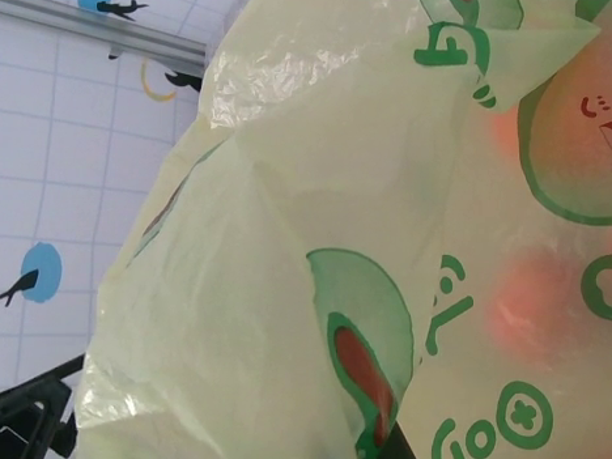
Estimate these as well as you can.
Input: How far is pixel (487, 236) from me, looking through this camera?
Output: 9.0 in, roughly.
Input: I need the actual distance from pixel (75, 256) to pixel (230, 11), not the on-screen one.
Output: It's about 16.4 in.
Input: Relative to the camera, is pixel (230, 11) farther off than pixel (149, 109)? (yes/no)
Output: no
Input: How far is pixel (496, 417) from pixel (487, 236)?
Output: The distance is about 3.2 in.
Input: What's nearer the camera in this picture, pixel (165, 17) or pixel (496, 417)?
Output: Pixel (496, 417) is in front.
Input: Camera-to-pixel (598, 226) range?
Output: 7.3 in, roughly.
